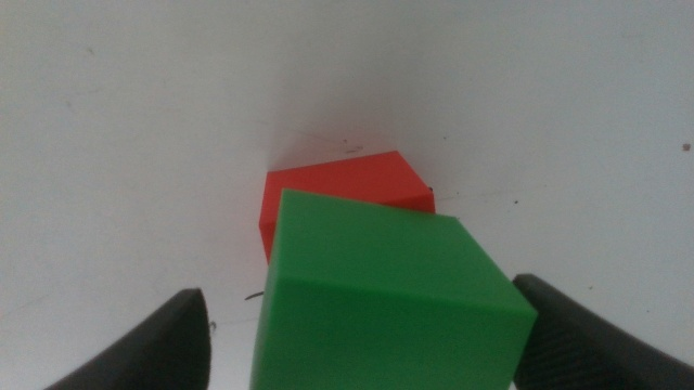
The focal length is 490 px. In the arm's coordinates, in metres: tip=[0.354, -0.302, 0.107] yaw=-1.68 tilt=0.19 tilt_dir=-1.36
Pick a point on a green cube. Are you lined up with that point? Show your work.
Green cube: at (396, 313)
Where the gripper would land: (363, 323)
Gap right in the image ≈ 0.002 m
Gap up in the image ≈ 0.014 m
Image right, in the arm's axes = (cos(yaw), sin(yaw)) = (cos(-1.68), sin(-1.68)) = (-0.109, -0.994)
Image up, in the arm's axes = (-sin(yaw), cos(yaw)) = (0.994, -0.109)
Move = gap right × image right + gap up × image up = 0.002 × (-0.109, -0.994) + 0.014 × (0.994, -0.109) = (0.014, -0.004) m
New position = tip + move = (0.354, -0.302) + (0.014, -0.004) = (0.368, -0.306) m
Length of the move = √(0.014² + (-0.004)²) = 0.015 m
Lined up (within 0.02 m)? 0.015 < 0.02, so yes
